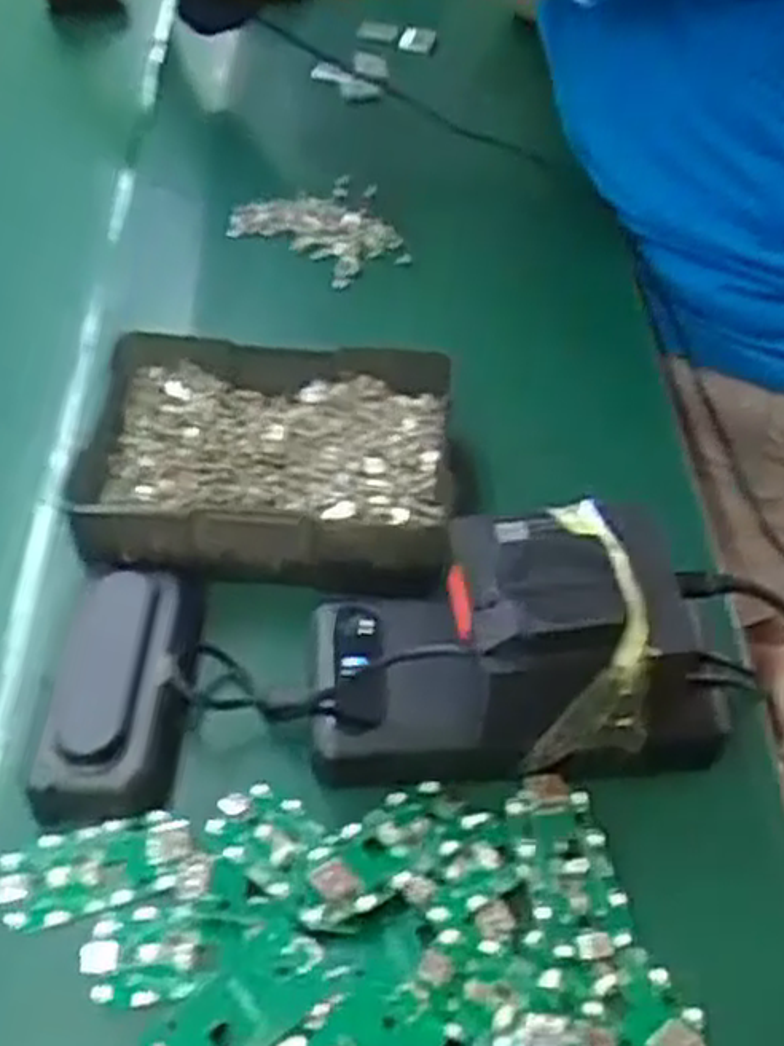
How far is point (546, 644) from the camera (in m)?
0.373
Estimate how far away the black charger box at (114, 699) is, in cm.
43.1
